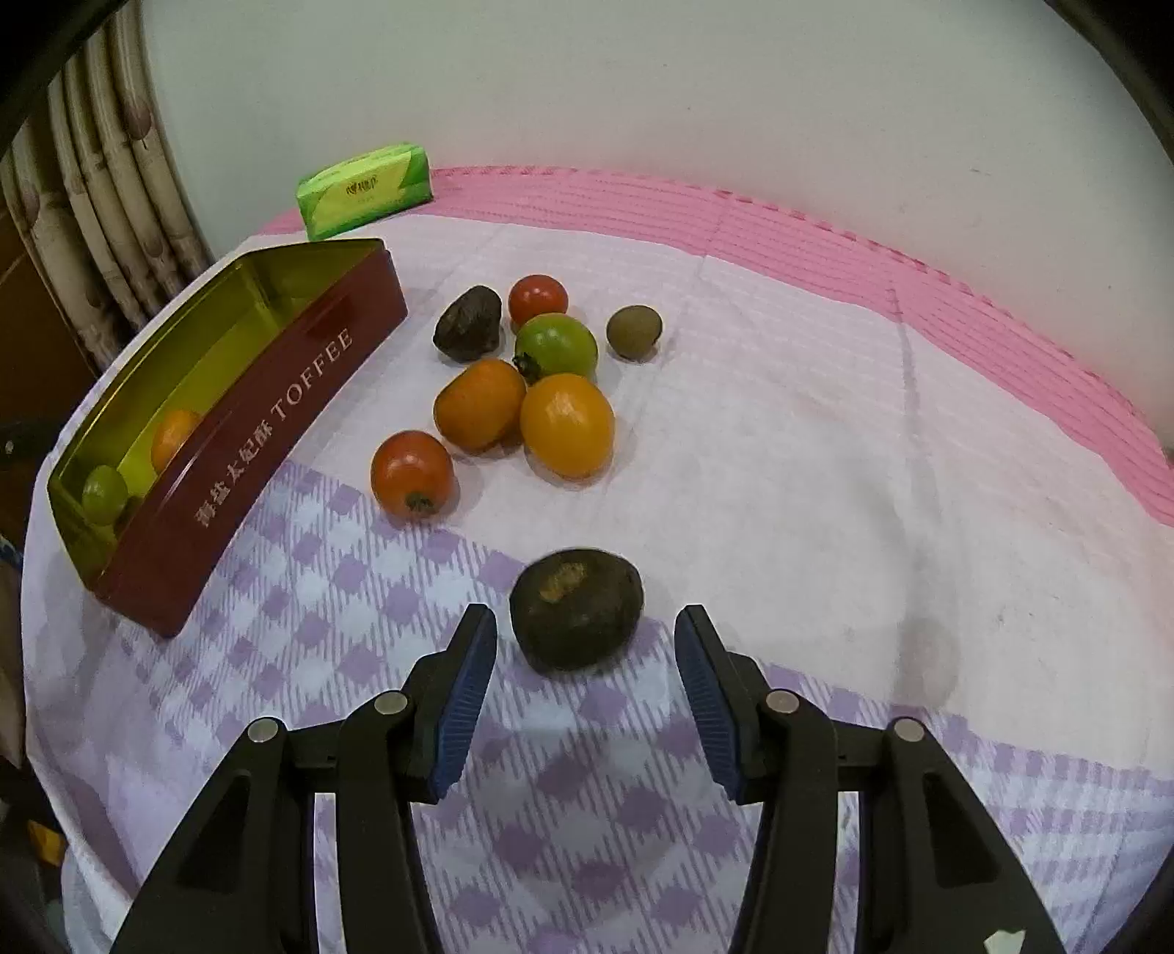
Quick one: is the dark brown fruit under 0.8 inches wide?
No.
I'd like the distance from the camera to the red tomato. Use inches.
6 inches.
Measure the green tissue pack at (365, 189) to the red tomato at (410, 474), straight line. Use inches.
14 inches.
